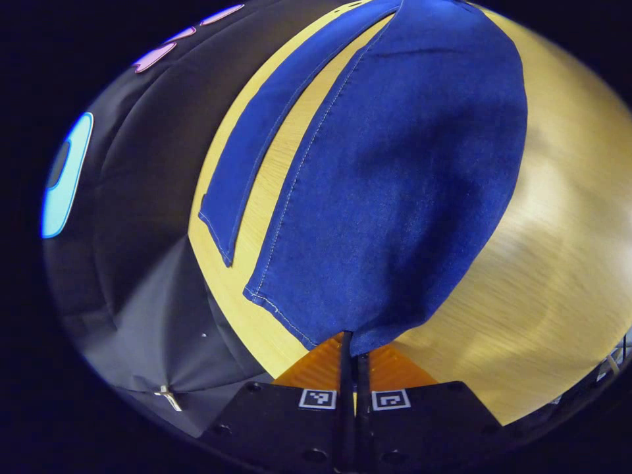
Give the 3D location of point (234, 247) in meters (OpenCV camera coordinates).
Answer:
(-0.130, 0.017, 0.314)

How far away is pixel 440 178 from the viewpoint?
10.2 cm

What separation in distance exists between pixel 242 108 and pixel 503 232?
1.677 feet

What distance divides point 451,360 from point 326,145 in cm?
22.0

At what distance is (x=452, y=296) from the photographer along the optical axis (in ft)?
0.339

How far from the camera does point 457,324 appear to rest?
0.099m

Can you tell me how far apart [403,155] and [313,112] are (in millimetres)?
143

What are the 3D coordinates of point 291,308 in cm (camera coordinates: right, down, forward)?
(-2.7, 8.1, 20.0)

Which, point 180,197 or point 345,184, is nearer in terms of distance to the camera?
point 345,184

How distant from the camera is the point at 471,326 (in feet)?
0.302

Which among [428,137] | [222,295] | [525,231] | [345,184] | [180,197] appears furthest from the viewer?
[180,197]

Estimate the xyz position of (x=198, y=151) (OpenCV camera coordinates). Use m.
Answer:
(-0.345, -0.268, 0.483)

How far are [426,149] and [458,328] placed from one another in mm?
132

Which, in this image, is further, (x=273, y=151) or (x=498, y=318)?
(x=273, y=151)

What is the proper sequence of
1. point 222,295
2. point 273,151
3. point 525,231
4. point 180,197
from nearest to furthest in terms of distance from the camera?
point 525,231, point 273,151, point 222,295, point 180,197

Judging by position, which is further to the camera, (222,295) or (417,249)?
(222,295)

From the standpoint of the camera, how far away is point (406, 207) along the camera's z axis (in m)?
0.120

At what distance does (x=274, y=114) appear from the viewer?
0.837 ft

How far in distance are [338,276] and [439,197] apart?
98 mm

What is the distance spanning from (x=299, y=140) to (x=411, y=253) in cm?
18.3

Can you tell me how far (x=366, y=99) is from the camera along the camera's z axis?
0.462 feet

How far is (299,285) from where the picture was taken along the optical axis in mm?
192

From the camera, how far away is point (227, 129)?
413mm
